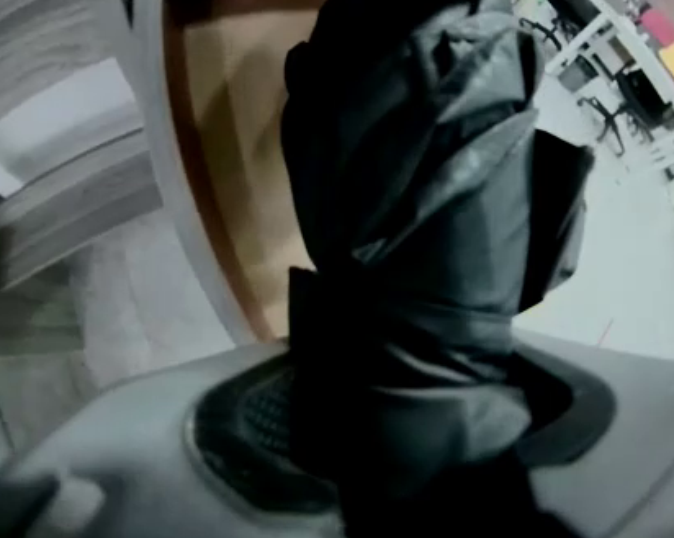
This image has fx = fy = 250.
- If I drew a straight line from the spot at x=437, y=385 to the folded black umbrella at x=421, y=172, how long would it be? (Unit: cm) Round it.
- 8 cm
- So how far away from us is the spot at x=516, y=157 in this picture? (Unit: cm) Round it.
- 7 cm
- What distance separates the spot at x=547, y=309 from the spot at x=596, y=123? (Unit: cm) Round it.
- 173 cm
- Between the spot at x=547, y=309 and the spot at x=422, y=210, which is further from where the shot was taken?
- The spot at x=547, y=309
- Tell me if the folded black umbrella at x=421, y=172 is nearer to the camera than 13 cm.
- Yes
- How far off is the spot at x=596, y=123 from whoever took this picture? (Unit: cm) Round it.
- 105 cm
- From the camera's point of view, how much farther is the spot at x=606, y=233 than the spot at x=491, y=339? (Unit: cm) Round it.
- 87 cm
